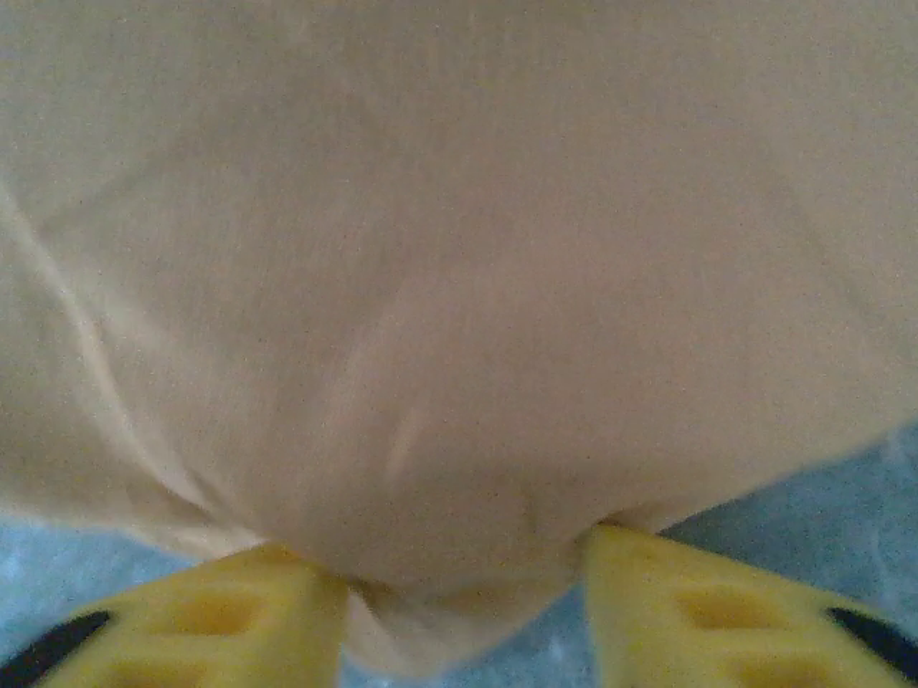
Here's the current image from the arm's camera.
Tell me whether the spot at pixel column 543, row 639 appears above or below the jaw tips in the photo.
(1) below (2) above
(1) below
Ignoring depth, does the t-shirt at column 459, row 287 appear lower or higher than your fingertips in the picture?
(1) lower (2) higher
(2) higher
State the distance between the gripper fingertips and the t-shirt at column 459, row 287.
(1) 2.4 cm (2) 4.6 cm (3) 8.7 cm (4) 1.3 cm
(2) 4.6 cm
